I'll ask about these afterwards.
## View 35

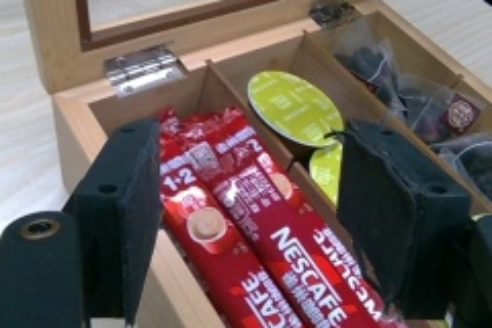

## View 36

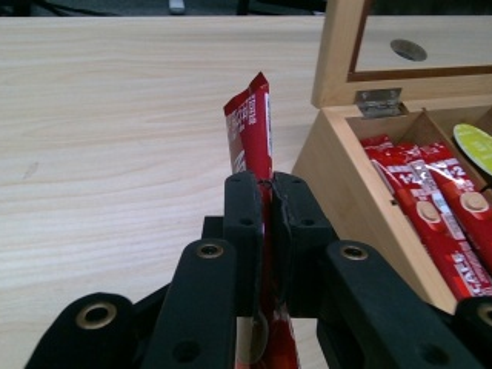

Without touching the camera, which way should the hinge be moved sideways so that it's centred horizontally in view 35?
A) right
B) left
A
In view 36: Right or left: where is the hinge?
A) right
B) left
A
